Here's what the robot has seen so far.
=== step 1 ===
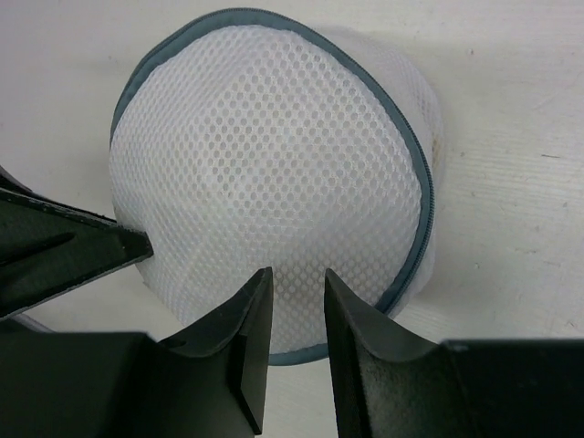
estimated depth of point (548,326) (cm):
20.9
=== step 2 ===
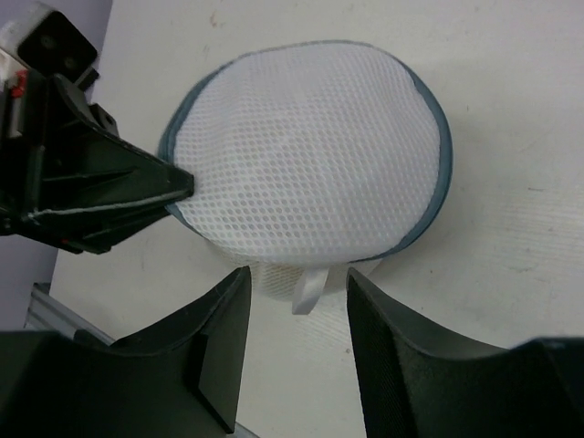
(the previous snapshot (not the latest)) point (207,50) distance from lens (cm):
15.4
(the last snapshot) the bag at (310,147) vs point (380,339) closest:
point (380,339)
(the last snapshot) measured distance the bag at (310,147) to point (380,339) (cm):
12.6
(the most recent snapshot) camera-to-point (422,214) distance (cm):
19.9
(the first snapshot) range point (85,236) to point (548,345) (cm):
18.3
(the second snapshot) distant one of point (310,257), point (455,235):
point (455,235)
